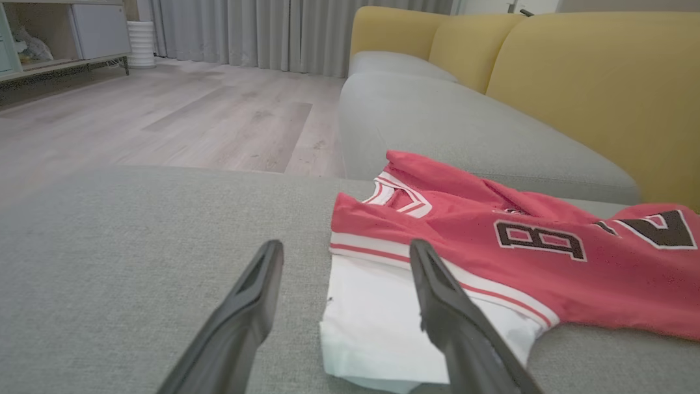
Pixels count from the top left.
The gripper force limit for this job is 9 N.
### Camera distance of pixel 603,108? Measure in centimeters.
The camera is 83.3 centimetres from pixel 603,108.

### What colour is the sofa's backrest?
Mustard yellow

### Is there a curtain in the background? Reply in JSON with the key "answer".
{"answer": "yes"}

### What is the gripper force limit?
The gripper force limit is 9 N.

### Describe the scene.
A red and white shirt with dark lettering lies on a grey cushioned surface, with two dark gripper fingers in front of it. Behind it are a grey and yellow sofa, a pale wood-look floor, a cabinet and grey curtains.

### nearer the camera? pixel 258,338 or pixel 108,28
Pixel 258,338 is nearer the lens.

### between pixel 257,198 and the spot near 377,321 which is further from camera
I think pixel 257,198.

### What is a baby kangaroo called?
A joey

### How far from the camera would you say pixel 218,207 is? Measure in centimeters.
29.3 centimetres from the camera.

